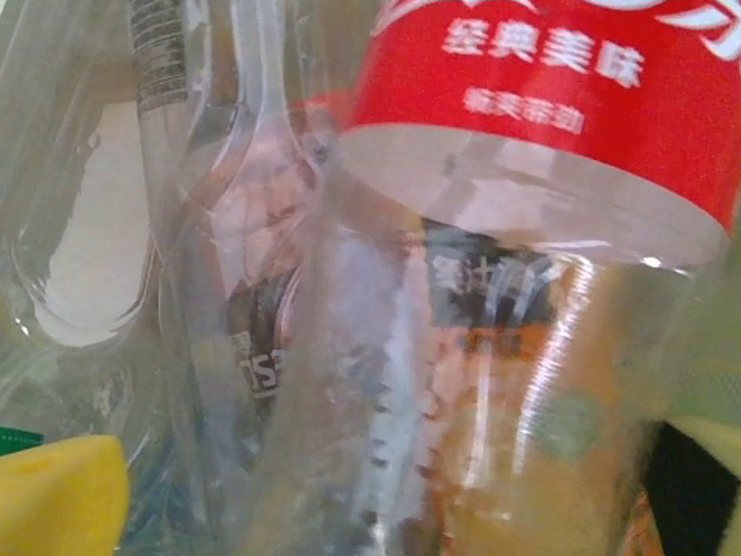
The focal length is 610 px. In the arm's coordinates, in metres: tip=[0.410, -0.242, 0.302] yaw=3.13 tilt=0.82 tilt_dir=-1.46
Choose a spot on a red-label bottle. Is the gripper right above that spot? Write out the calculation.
Red-label bottle: at (584, 20)
Where the gripper would land: (382, 449)
Offset right in the picture ≈ 0.031 m
Offset up in the picture ≈ 0.053 m
Picture right, in the arm's axes = (cos(yaw), sin(yaw)) = (cos(3.13), sin(3.13)) = (-1.000, 0.012)
Picture up, in the arm's axes = (-sin(yaw), cos(yaw)) = (-0.012, -1.000)
Move = offset right · picture right + offset up · picture up = 0.031 · (-1.000, 0.012) + 0.053 · (-0.012, -1.000) = (-0.032, -0.053) m
Target = tip + move = (0.410, -0.242) + (-0.032, -0.053) = (0.378, -0.295) m
Length of the move = √((-0.032)² + (-0.053)²) = 0.062 m
Lined up (within 0.02 m)? 0.062 ≥ 0.02, so no
